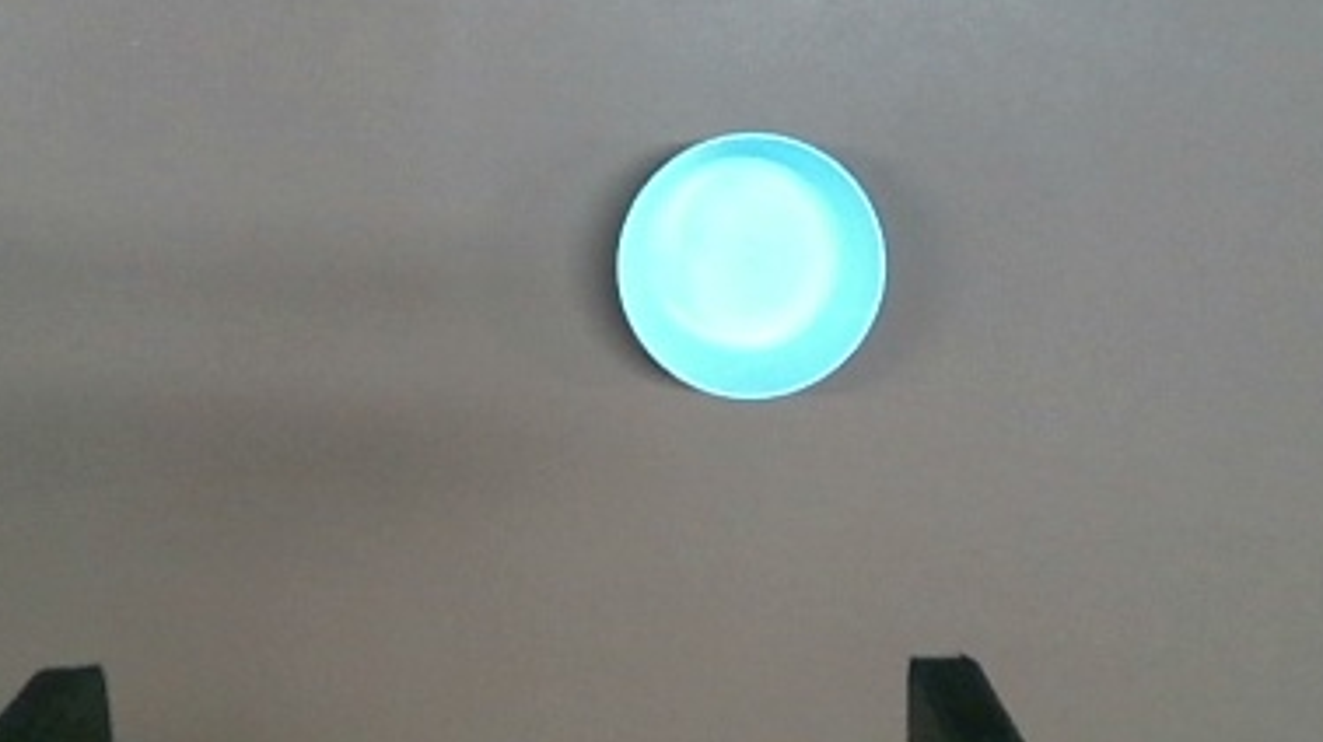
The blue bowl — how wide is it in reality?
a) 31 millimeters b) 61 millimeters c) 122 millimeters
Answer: c
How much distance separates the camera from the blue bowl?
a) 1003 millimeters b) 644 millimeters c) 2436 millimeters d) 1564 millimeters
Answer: b
